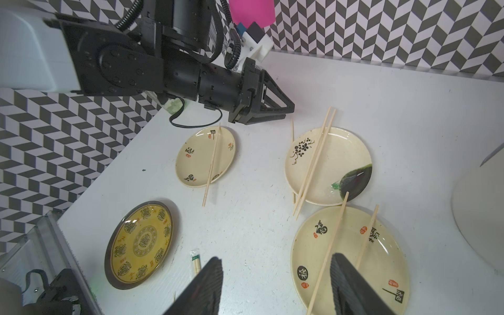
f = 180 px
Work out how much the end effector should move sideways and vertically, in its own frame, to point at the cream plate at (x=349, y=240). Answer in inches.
Go 5.1 inches right and 5.1 inches down.
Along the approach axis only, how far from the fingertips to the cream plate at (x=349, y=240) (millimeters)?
That'd be 132 millimeters.
